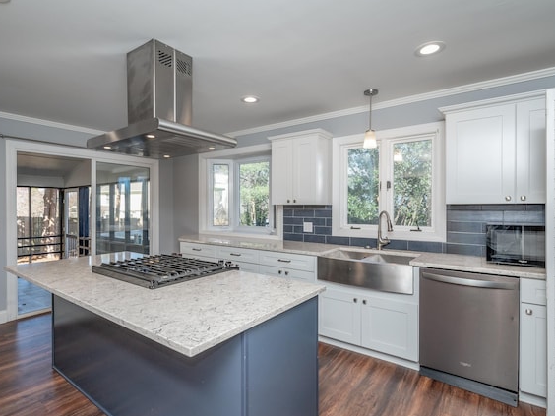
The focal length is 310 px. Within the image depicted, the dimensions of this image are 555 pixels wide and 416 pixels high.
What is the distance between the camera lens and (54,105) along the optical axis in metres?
3.13

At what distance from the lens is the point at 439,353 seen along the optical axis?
234 centimetres

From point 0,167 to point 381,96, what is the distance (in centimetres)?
421

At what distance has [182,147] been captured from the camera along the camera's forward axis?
2052 mm

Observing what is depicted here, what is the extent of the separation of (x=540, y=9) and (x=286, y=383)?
2.39 metres

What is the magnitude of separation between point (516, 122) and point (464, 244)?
1.05 meters

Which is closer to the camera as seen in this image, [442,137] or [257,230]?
[442,137]

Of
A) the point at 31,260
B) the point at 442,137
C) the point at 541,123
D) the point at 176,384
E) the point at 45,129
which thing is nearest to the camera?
the point at 176,384

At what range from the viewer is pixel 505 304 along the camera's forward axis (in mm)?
2100

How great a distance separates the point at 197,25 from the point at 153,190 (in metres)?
3.60

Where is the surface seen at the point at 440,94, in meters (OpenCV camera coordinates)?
(1.50, -1.04, 2.86)

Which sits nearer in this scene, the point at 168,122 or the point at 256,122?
the point at 168,122

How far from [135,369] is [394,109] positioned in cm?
309

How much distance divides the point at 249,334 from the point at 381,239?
83.7 inches

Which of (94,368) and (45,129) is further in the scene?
(45,129)

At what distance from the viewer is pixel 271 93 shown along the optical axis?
9.50 feet

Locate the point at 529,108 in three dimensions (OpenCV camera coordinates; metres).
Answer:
(1.82, -0.72, 2.25)

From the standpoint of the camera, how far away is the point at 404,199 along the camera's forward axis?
3.10 m

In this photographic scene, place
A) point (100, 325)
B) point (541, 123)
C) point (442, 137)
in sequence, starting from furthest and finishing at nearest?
point (442, 137) > point (541, 123) > point (100, 325)

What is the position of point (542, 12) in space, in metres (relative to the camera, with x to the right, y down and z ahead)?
(1.45, -1.07, 1.71)

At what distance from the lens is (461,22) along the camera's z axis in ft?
5.87

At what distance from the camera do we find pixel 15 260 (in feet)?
11.4

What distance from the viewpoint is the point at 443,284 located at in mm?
2299
